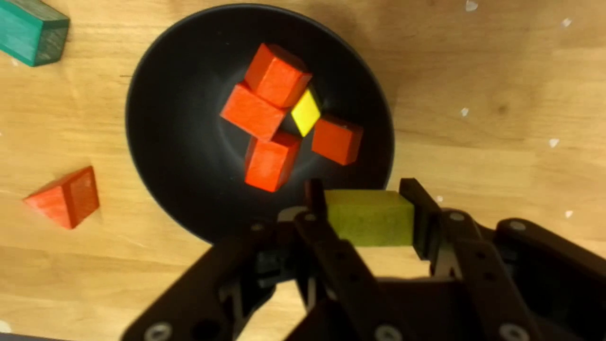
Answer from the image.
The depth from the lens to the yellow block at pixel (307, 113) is 240 millimeters.
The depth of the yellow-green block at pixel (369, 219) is 147 millimeters.
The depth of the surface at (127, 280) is 381 millimeters.
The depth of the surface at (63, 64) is 278 millimeters.
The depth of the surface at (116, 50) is 268 millimeters.
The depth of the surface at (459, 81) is 251 millimeters.
